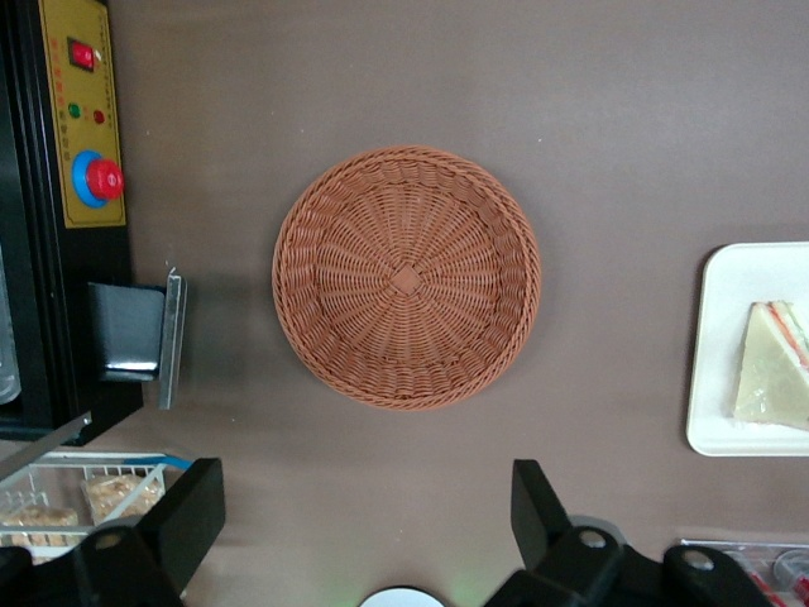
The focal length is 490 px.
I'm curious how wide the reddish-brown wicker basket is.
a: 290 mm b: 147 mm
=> a
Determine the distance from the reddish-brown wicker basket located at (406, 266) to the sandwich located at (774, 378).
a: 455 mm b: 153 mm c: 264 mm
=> a
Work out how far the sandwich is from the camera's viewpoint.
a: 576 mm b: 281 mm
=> a
